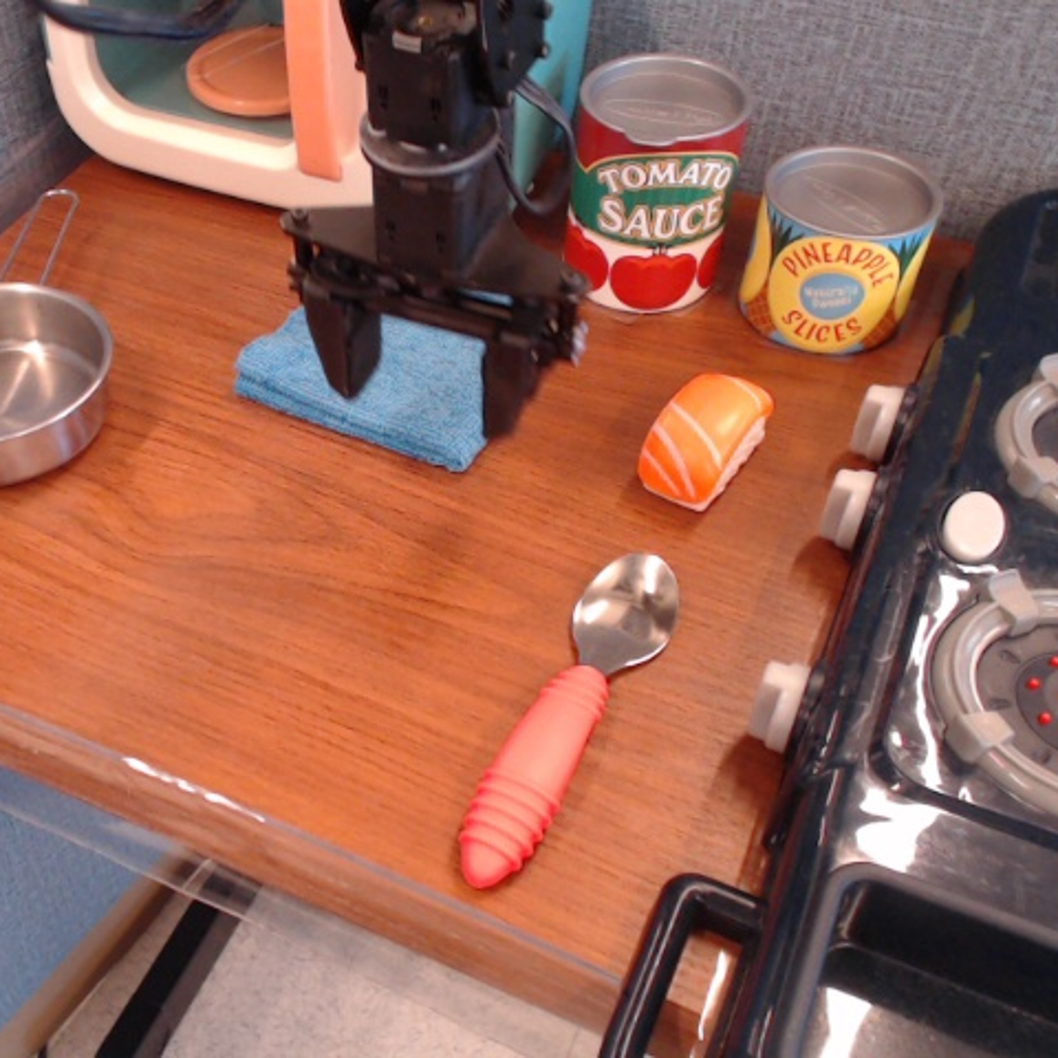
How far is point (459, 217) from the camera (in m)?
0.390
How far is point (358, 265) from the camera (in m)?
0.442
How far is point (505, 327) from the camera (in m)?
0.419
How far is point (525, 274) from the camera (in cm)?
40.7
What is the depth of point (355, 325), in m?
0.455
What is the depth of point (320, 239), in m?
0.424
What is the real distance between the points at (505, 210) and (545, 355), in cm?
4.9
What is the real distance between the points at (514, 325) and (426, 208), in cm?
4.8
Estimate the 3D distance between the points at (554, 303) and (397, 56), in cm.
9.6
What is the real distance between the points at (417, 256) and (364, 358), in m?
0.068
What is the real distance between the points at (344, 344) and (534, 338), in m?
0.069
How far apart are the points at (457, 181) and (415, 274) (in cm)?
3.8
